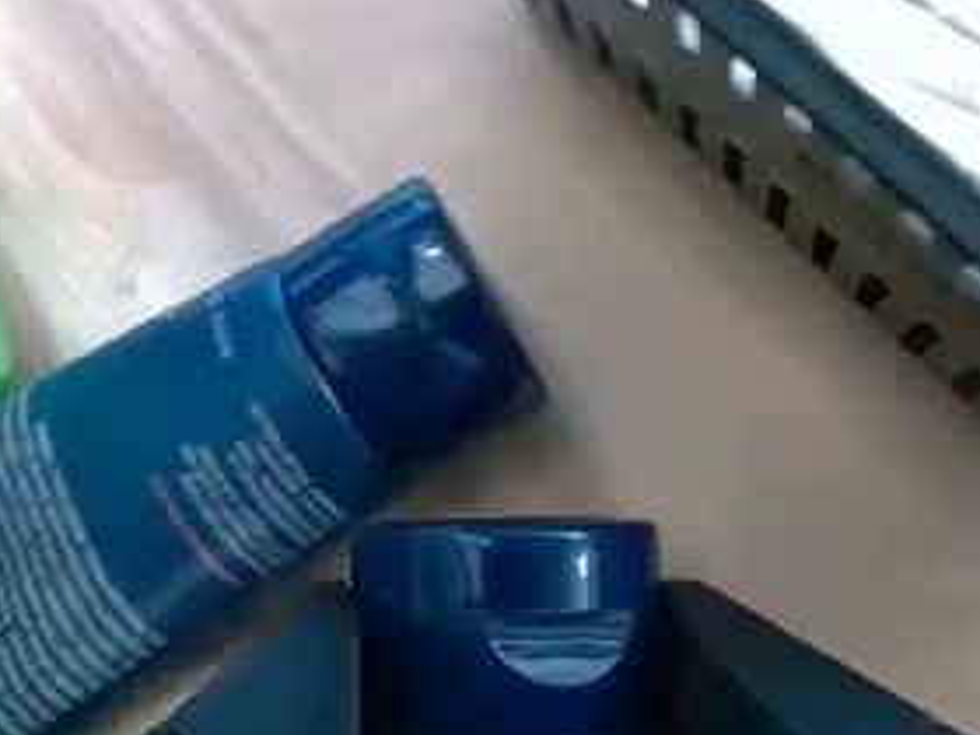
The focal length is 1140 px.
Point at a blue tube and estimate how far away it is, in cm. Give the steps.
Position in the image: (54, 547)
Edges: (60, 370), (212, 629)
Size in pixels = sqrt((212 - 60)^2 + (629 - 370)^2) = 300 px
True size: about 3.3 cm
Distance from the camera = focal length * true size / size in pixels = 1140 * 3.3 / 300 = 12.5 cm
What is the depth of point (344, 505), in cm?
11.9
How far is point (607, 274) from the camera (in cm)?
13.8
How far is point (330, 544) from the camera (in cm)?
12.2
